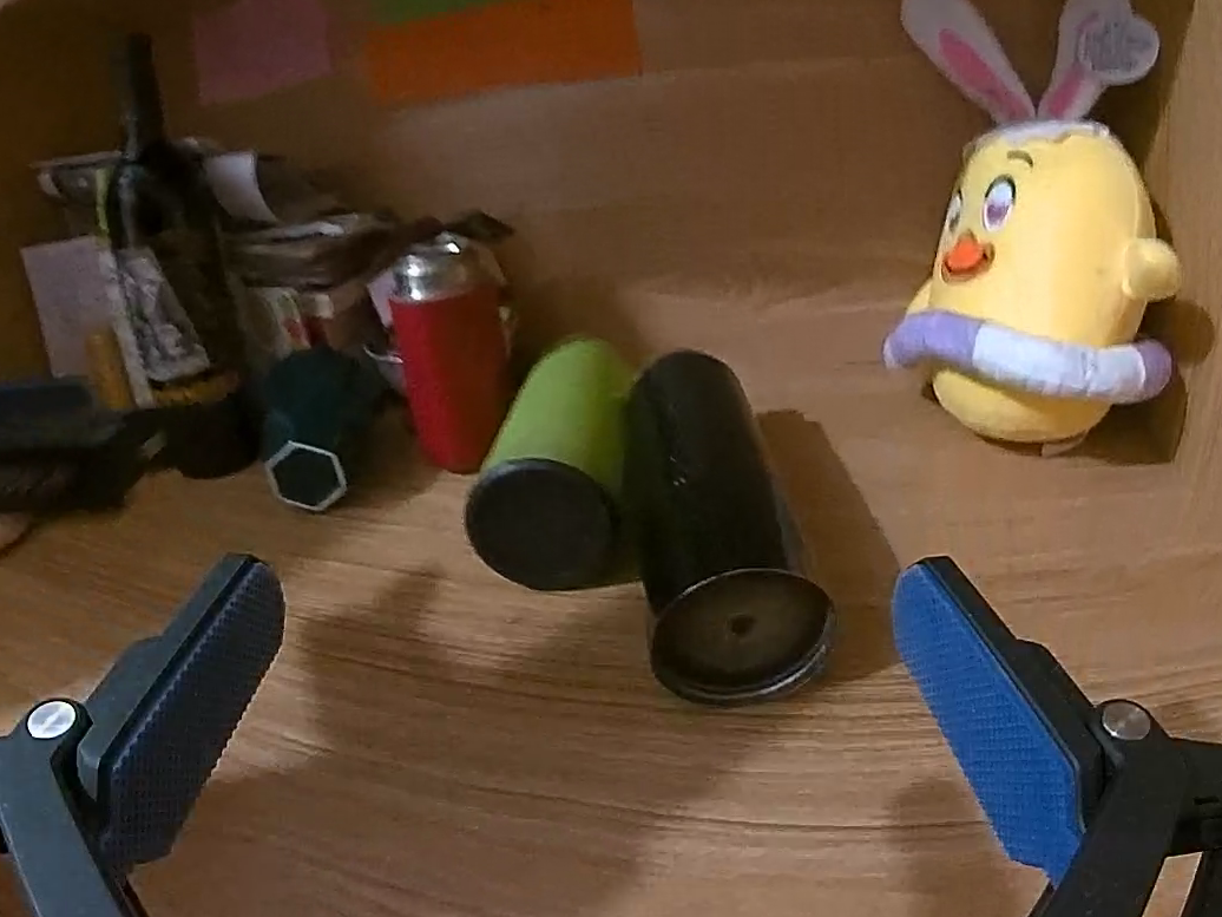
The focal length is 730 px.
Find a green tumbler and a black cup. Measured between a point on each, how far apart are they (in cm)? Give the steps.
Green tumbler: pixel (541, 506), depth ~ 29.6 cm
Black cup: pixel (738, 623), depth ~ 22.8 cm
Offset in the image plane ~ 7.4 cm
Depth offset = 29.6 - 22.8 = 6.8 cm
Distance = sqrt(offset in the image plane**2 + depth offset**2) = sqrt(7.4**2 + 6.8**2) = 10.0 cm
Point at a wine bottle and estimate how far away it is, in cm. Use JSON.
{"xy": [182, 341], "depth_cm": 41.0}
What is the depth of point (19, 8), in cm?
34.4
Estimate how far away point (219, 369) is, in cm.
43.4
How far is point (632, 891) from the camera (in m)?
0.168
